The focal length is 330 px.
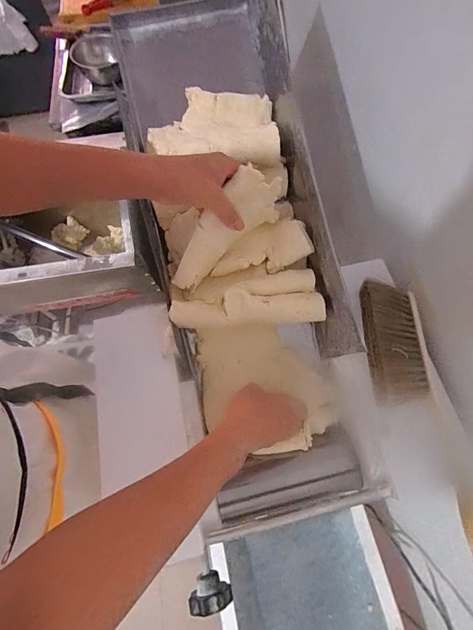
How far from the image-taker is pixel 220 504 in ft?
1.690

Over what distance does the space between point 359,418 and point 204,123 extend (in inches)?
21.87

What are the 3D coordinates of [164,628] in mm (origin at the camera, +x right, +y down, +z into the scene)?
(-257, 1118, 1251)

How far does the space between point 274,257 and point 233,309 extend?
11.6 cm

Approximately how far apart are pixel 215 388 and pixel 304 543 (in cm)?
53.0

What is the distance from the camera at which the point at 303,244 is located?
1.672 feet

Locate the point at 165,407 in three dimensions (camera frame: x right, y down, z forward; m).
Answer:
(-0.108, 0.139, 0.512)

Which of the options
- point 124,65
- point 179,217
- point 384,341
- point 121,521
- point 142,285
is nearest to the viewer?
point 121,521

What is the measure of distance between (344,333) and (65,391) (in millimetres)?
462

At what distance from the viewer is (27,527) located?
0.376m

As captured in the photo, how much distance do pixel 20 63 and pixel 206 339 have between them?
82.07 inches

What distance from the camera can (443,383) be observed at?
0.525 meters

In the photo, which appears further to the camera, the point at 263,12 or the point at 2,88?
the point at 2,88

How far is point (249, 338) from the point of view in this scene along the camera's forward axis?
0.577 metres

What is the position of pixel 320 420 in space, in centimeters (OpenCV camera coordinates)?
(13.3, 16.7, 53.7)

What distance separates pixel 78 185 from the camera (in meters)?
0.385

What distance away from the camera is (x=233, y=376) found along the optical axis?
56.1 cm

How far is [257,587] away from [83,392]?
61.8 cm

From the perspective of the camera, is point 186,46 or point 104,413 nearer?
point 104,413

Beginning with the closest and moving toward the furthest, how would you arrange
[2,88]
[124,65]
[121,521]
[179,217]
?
[121,521], [179,217], [124,65], [2,88]

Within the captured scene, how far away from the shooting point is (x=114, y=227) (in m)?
1.162

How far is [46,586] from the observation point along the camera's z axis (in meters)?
0.249

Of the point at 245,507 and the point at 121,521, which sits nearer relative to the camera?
the point at 121,521
